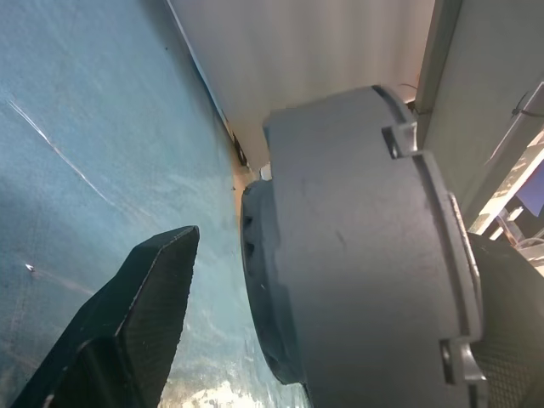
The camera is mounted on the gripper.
Of the two, pixel (3, 337) and pixel (22, 187), which one is farther back?
a: pixel (3, 337) b: pixel (22, 187)
Answer:
b
the depth at pixel (106, 121)?
a: 109 mm b: 210 mm
Answer:
b
From where this photo was taken, how far away is pixel (353, 16)?
a: 908 mm b: 1661 mm c: 496 mm d: 3039 mm
Answer:
c
Say the depth of pixel (212, 37).
a: 321 mm b: 485 mm
Answer:
b
Distance of pixel (151, 388) from the lens?
a: 72 mm b: 120 mm
Answer:
a
Give the 3D distance separating pixel (212, 37) and pixel (3, 337).
a: 1938 mm b: 962 mm c: 3903 mm d: 478 mm
Answer:
d
How far away does pixel (120, 53) sit from the point where this was shot?
a: 258 mm b: 539 mm
Answer:
a
